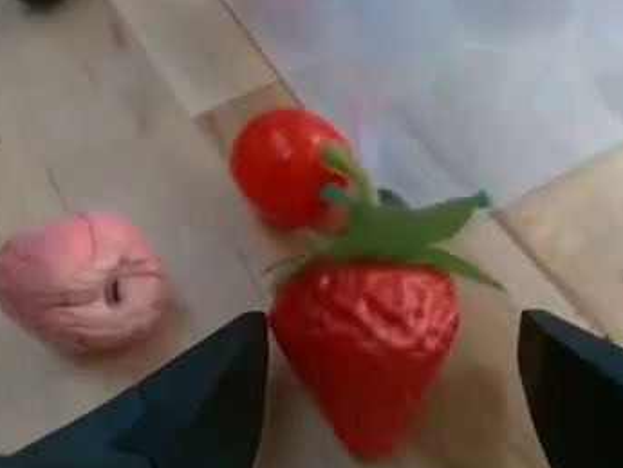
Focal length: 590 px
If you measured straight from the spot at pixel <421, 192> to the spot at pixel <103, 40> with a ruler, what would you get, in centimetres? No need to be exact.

10 centimetres

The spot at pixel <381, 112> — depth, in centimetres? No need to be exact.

15 centimetres

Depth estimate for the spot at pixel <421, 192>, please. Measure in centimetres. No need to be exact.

14 centimetres

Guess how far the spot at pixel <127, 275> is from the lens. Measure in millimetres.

110 millimetres

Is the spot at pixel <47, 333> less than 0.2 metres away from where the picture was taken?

Yes

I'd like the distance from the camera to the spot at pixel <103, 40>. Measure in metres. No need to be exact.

0.17 metres

